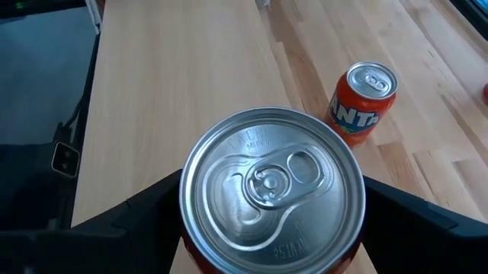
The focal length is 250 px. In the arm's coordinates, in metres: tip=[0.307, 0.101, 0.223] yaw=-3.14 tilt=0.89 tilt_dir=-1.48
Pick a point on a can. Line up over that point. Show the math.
Can: at (273, 190)
Spot straight below the gripper: (272, 179)
Gap right in the image ≈ 0.000 m
Gap up in the image ≈ -0.014 m
Image right, in the arm's axes = (cos(yaw), sin(yaw)) = (cos(-3.14), sin(-3.14)) = (-1.000, -0.002)
Image up, in the arm's axes = (-sin(yaw), cos(yaw)) = (0.002, -1.000)
Move = gap right × image right + gap up × image up = 0.000 × (-1.000, -0.002) + (-0.014) × (0.002, -1.000) = (0.000, 0.014) m
Target = tip + move = (0.307, 0.101) + (0.000, 0.014) = (0.307, 0.115) m
Distance to move = √(0.000² + 0.014²) = 0.014 m
Already lined up (within 0.02 m)? 0.014 < 0.02, so yes
